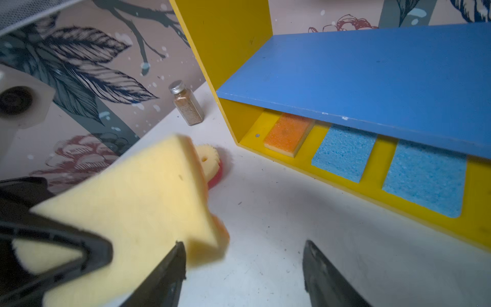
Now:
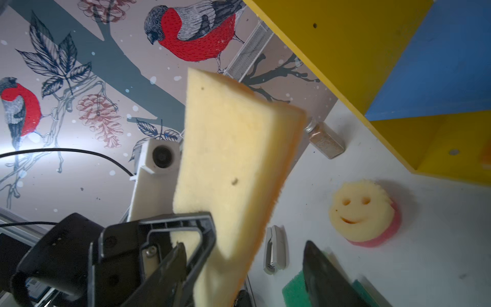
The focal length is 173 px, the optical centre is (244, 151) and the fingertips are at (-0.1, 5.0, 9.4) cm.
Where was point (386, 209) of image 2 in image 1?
[214, 165]
